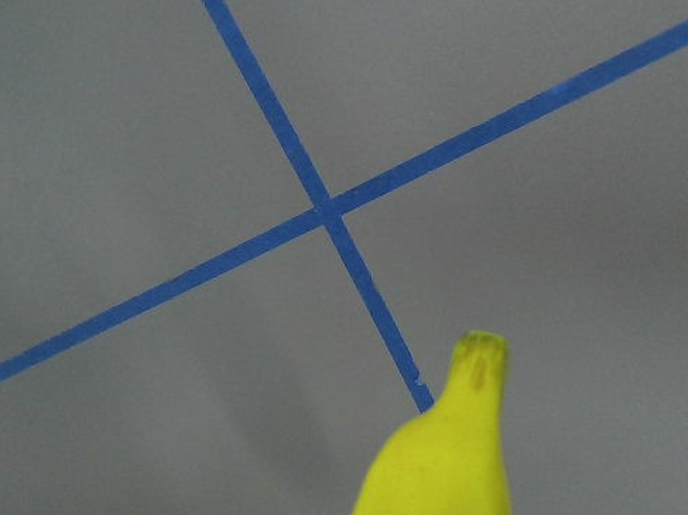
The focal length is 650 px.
Estimate the camera's range to pixel (74, 366). Round it. Spell it out. thirty-nine centimetres
How far is pixel (599, 370) from where the picture was taken? Round it. Spell it out. thirty-three centimetres
Tell me the distance from the camera to pixel (481, 325). Round it. Spell it out. thirty-three centimetres
